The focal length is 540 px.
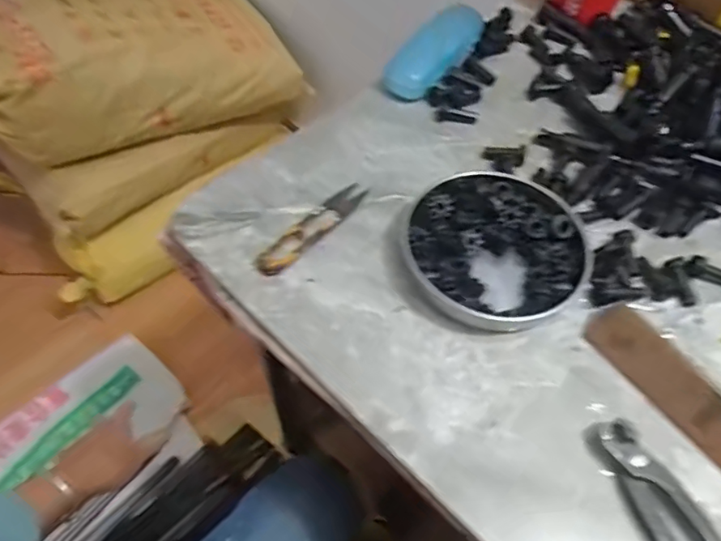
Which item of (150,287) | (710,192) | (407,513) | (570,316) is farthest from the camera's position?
(150,287)

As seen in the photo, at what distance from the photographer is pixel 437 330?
1.323ft

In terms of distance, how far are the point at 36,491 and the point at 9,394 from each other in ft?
3.235

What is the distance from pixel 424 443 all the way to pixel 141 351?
3.312 feet

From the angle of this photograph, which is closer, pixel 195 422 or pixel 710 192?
pixel 710 192

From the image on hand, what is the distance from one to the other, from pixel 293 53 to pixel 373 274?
38.25 inches

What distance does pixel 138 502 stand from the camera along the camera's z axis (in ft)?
3.415

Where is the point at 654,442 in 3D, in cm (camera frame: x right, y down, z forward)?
(19.0, 11.1, 35.0)

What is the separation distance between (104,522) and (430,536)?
61.3 centimetres

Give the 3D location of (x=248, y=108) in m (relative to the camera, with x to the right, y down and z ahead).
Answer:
(-0.256, -0.369, 1.238)

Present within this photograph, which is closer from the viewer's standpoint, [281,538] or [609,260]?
[609,260]

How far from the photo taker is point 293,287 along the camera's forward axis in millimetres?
421

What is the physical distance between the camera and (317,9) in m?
1.192

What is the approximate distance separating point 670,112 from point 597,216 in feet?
0.546

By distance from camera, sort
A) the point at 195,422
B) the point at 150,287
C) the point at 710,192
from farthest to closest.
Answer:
the point at 150,287 > the point at 195,422 > the point at 710,192

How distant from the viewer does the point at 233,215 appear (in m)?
0.457

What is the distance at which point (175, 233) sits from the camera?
1.463 ft

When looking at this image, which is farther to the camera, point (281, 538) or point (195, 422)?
point (195, 422)

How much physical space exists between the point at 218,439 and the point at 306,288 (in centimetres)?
87.5

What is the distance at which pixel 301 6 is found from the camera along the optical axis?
1.163m

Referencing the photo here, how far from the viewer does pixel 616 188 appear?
0.473 metres

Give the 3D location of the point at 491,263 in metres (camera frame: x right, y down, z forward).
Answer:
(0.106, -0.006, 0.440)

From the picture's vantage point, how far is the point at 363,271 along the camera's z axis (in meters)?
0.427
